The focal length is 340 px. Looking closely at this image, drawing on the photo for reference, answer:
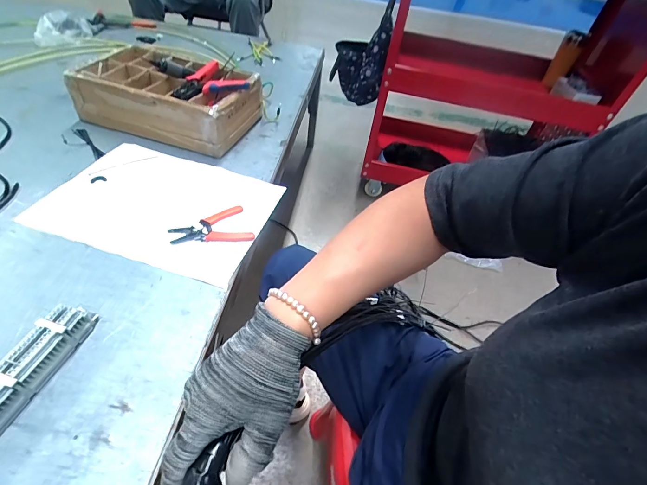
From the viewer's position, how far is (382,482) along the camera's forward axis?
1.199ft

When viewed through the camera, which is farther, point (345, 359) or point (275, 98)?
point (275, 98)

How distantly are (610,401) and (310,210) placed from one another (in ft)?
4.490

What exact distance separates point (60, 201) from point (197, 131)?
0.319m

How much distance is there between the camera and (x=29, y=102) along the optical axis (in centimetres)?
94.3

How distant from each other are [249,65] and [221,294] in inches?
44.48

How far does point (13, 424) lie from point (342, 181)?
147.1cm

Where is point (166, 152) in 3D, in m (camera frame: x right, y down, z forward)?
(-0.395, -0.226, 0.856)

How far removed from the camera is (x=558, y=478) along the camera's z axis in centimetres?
17.0

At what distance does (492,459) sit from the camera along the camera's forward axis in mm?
198

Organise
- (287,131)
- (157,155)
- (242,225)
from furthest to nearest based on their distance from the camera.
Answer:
1. (287,131)
2. (157,155)
3. (242,225)

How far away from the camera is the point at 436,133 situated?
177.6cm

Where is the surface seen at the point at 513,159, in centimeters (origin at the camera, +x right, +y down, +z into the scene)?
(15.0, -6.6, 26.9)

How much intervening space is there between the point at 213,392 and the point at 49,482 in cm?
31.6

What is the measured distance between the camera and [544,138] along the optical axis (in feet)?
4.619

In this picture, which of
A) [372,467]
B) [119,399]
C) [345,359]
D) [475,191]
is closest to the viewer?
[475,191]

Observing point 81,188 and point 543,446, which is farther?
point 81,188

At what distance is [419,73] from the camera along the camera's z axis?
1.212 meters

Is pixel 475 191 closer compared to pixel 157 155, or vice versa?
pixel 475 191

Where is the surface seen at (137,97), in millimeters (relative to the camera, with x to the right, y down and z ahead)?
(-442, -345, 806)

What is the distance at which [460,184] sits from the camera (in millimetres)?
285

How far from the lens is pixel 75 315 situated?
469 mm

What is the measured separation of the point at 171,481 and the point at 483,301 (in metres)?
1.097
